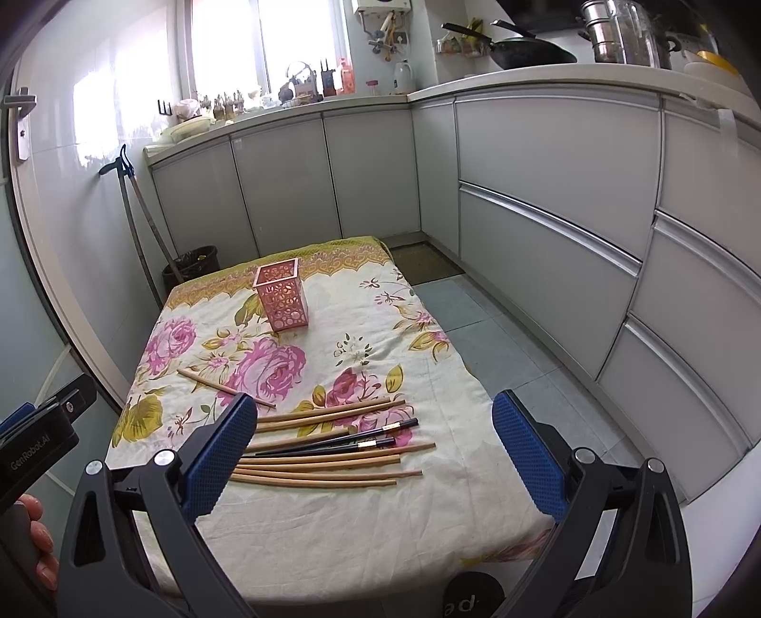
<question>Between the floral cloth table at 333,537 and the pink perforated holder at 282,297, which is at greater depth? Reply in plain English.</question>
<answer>From the camera's viewpoint, the farther of the floral cloth table at 333,537 and the pink perforated holder at 282,297 is the pink perforated holder.</answer>
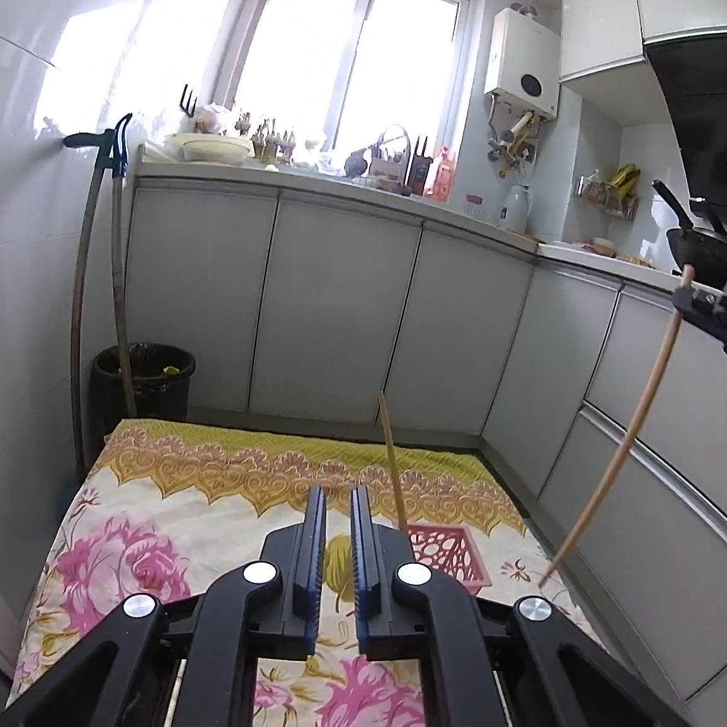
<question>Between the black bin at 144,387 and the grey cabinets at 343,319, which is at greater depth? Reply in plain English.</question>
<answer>From the camera's viewpoint, the farther of the black bin at 144,387 and the grey cabinets at 343,319 is the grey cabinets.</answer>
